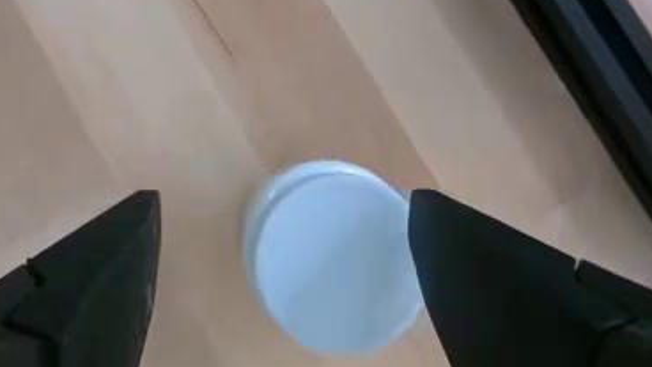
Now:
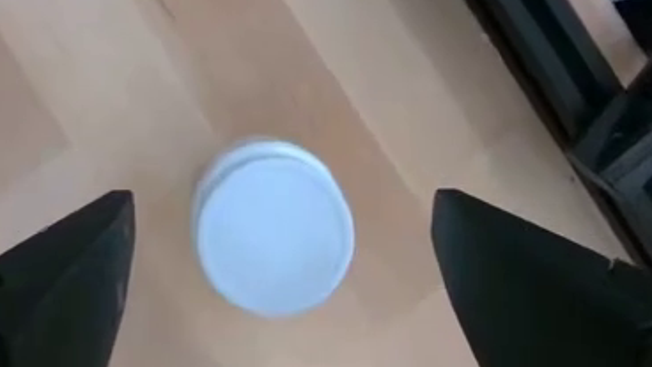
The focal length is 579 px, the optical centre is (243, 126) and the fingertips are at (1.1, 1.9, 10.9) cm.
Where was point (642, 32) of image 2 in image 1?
out of view
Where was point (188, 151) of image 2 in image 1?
[238, 185]
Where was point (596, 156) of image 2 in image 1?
out of view
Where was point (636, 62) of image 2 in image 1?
out of view
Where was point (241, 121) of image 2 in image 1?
[294, 159]
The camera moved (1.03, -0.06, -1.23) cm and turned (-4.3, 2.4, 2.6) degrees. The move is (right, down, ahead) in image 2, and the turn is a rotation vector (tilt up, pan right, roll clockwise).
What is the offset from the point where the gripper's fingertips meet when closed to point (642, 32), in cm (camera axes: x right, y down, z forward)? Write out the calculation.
Match in image 1: out of view, so can't triangulate
Depth by eye ≈ 19.6 cm
Right of the camera ≈ 13.7 cm
Down from the camera ≈ -3.2 cm
Offset = (right, down, depth) − fingertips = (13.7, -3.2, 19.6) − (1.1, 1.9, 10.9) = (12.6, -5.1, 8.7) cm
Would closing now pinch that exact spot? no
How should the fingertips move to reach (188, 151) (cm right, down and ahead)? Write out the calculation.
Match in image 1: (238, 185)
Lens distortion: small
Without the rotation = (238, 185) rotated by (4.3, -2.4, -2.6) degrees = (215, 142)
Parallax in x = 215 − 188 = 27 px
Pixels from centre = 215 − 243 = -28 px
Depth = (focal length × move right − pixels from centre × move ahead) / parallax = (579 × 1.03 − (-28) × (-1.23)) / 27 = (596.37 − 34.44) / 27 = 561.93 / 27 = 20.8 cm
Right of the camera = (x − centre x) × depth / focal length = (188 − 243) × 20.8 / 579 = -2.0 cm
Down from the camera = (y − centre y) × depth / focal length = (151 − 126) × 20.8 / 579 = 0.9 cm
Offset = (right, down, depth) − fingertips = (-2.0, 0.9, 20.8) − (1.1, 1.9, 10.9) = (-3.1, -1.0, 9.9) cm
Would closing now pinch that exact spot? no
